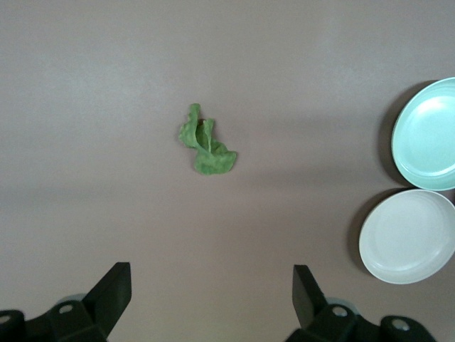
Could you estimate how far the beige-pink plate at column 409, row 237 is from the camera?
541 millimetres
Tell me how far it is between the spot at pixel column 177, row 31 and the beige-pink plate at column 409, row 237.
572 millimetres
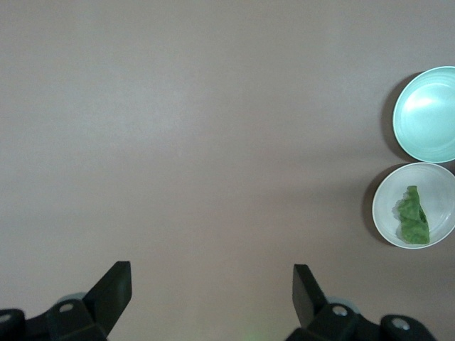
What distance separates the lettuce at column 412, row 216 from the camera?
600 millimetres
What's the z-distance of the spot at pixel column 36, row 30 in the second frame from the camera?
578 millimetres
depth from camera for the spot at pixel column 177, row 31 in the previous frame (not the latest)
440 millimetres
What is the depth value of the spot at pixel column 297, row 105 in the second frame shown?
596 millimetres
